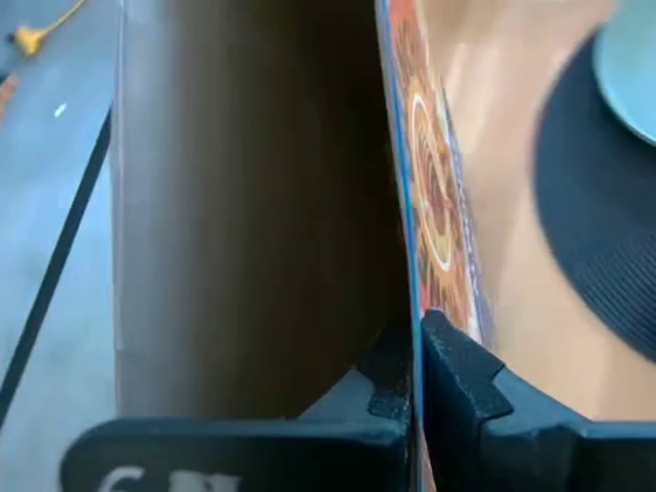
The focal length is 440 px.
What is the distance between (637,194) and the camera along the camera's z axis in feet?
1.122

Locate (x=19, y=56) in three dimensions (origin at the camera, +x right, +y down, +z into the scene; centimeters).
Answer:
(-133.4, -82.4, 205.0)

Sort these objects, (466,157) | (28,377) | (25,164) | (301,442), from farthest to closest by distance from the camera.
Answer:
1. (25,164)
2. (28,377)
3. (466,157)
4. (301,442)

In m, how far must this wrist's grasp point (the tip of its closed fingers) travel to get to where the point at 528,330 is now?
0.288

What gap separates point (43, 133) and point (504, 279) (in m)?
2.068

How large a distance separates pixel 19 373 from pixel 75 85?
1.138m

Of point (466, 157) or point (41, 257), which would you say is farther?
point (41, 257)

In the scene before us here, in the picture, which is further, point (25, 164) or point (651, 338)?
point (25, 164)

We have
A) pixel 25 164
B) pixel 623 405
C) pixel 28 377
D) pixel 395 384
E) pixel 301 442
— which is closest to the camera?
pixel 301 442

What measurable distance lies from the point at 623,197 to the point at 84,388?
5.551ft

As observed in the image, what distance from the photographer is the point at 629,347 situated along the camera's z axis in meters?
0.323

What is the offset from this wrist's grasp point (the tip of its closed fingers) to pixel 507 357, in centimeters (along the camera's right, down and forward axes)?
(12.9, 7.2, 24.5)

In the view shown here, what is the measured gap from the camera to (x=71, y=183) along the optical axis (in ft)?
5.851

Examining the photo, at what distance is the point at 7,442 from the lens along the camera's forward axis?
63.60 inches

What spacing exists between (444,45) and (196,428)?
47.2 centimetres

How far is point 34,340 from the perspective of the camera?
5.496ft

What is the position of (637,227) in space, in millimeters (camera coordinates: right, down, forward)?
(252, -15, 337)

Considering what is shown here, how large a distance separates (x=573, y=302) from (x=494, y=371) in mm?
326

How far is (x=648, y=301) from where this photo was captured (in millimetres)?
323

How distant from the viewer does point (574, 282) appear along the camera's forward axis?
345 millimetres

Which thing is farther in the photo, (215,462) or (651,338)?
(651,338)

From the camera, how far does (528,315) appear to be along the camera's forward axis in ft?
1.163

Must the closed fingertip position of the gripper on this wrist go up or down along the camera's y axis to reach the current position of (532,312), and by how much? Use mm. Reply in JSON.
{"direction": "down", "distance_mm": 35}

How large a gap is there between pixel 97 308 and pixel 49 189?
21.96 inches

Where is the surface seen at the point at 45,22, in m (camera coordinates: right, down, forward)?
(-1.224, -0.975, 2.044)

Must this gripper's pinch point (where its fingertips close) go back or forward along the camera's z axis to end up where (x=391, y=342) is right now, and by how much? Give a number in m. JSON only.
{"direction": "back", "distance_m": 0.024}

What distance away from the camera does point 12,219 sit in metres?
1.846
